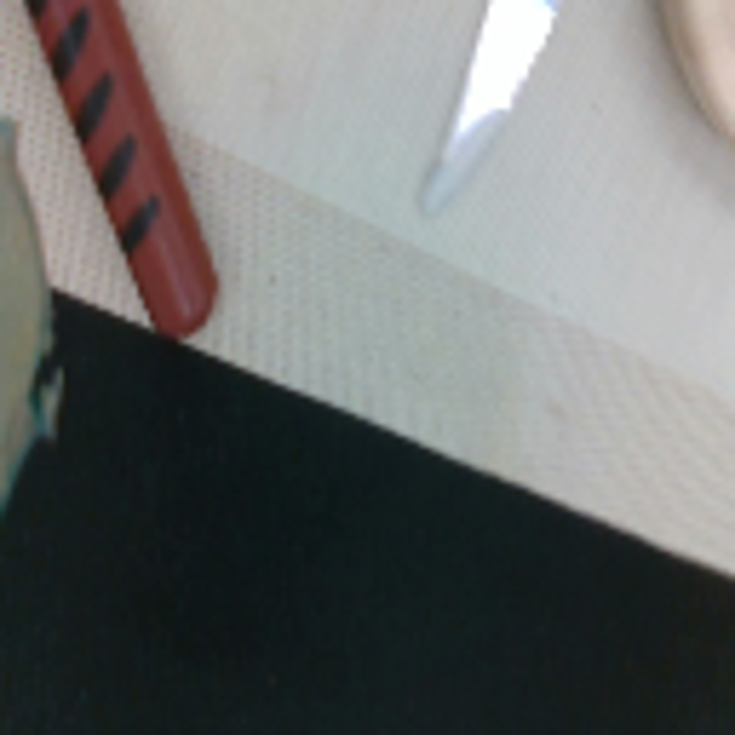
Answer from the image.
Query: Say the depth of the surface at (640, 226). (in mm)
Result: 186 mm
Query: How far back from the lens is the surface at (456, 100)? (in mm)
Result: 178 mm
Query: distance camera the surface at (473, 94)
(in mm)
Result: 177 mm
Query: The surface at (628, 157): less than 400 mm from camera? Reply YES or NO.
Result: YES
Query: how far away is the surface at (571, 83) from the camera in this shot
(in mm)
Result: 176 mm
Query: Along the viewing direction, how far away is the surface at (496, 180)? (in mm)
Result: 183 mm
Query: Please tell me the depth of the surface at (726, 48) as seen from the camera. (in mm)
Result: 164 mm
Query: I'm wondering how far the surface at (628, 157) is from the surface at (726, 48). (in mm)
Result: 28 mm
